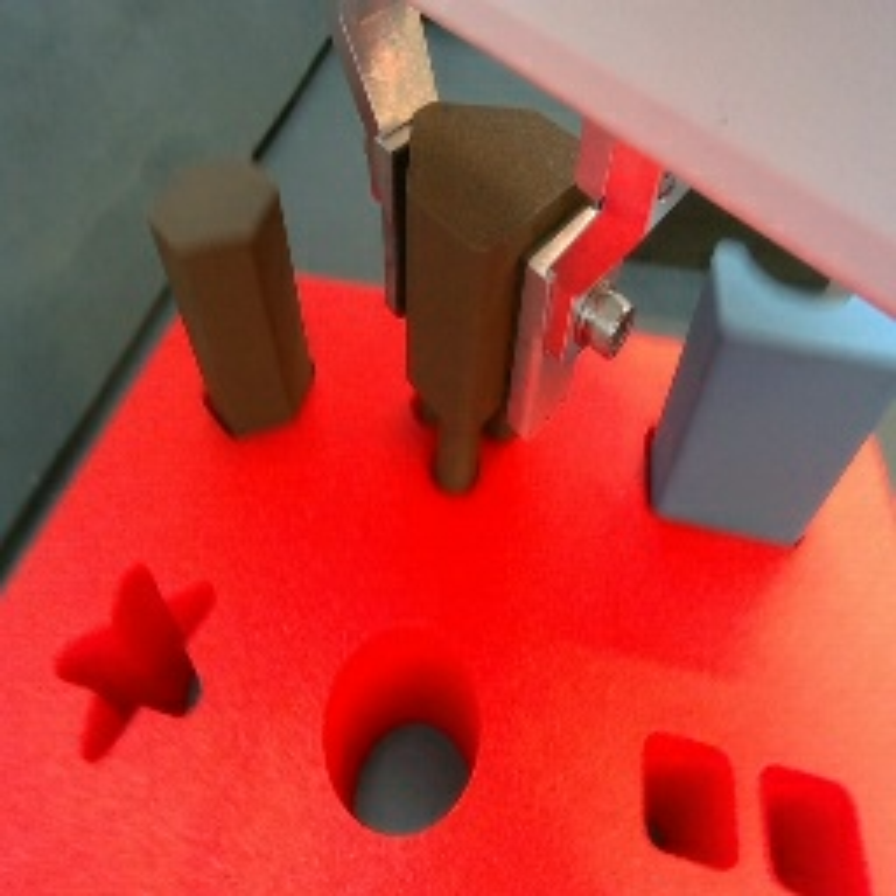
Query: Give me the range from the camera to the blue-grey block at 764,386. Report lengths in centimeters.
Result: Around 11.9 cm
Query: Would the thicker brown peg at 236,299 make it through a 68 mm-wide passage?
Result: Yep
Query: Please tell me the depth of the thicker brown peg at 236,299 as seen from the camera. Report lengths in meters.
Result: Around 0.140 m
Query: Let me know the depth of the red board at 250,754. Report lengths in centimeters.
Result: Around 12.1 cm
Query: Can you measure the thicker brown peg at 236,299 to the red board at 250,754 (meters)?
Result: Around 0.082 m
